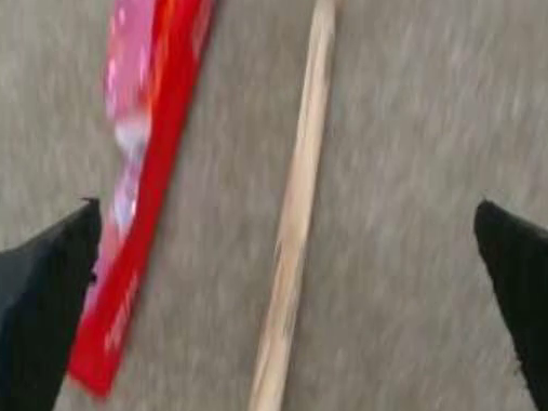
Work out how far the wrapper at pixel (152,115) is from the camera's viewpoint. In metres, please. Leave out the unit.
0.274
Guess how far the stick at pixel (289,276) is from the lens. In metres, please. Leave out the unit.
0.239
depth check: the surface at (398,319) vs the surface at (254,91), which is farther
surface at (254,91)
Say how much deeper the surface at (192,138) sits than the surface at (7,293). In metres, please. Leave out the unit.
0.207
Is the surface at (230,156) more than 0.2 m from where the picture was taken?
yes
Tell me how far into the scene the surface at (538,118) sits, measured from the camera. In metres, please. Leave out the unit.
0.237
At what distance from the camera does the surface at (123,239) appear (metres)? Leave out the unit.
0.257
